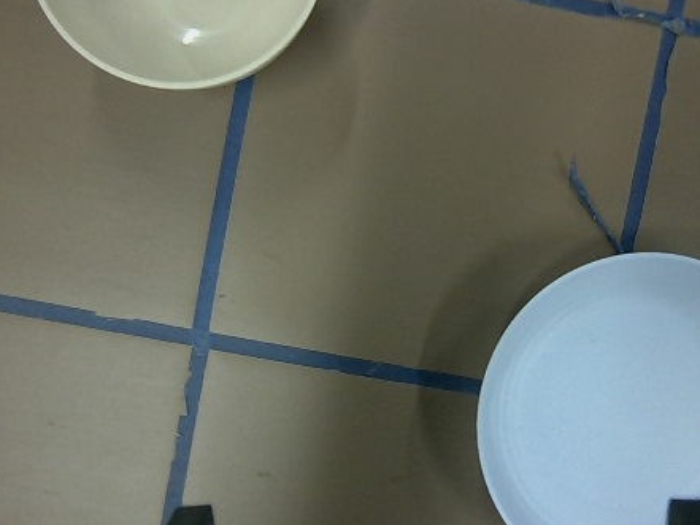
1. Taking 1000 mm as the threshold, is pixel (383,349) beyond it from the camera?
Nope.
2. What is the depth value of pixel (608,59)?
438 mm.
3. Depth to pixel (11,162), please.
437 mm.
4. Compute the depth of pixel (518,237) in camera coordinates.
442 mm.
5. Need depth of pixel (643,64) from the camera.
438 mm.
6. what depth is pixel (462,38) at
436 mm.
